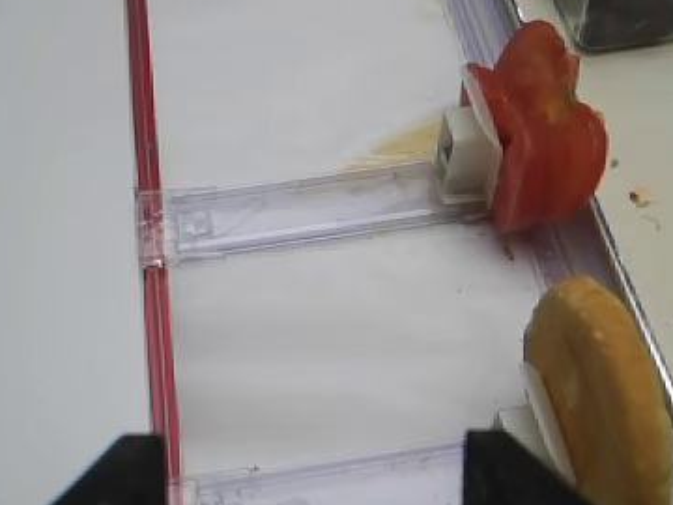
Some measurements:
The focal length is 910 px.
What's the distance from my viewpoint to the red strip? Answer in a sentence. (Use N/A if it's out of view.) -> From the look of it, the red strip is 39.7 cm from the camera.
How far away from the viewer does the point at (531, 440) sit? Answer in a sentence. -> In camera coordinates, the point at (531, 440) has a depth of 30.1 cm.
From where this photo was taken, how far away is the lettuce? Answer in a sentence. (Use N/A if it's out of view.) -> N/A
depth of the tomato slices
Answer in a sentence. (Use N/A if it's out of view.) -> The camera is separated from the tomato slices by 36.3 cm.
